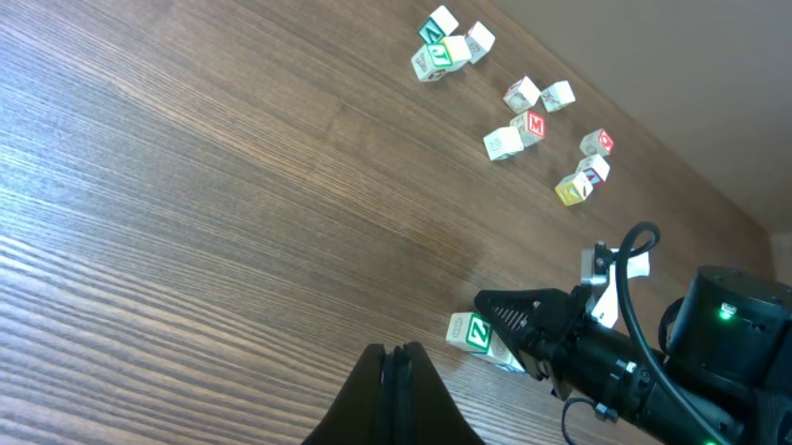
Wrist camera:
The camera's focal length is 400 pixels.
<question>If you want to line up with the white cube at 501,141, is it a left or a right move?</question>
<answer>right</answer>
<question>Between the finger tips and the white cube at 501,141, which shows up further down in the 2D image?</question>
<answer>the finger tips</answer>
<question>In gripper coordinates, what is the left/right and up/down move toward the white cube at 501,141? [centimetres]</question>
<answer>12.0 centimetres to the right, 4.5 centimetres down</answer>
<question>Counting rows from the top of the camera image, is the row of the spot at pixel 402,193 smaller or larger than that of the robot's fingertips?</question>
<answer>smaller</answer>
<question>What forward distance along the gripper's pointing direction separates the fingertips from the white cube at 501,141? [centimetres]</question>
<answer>38.3 centimetres</answer>
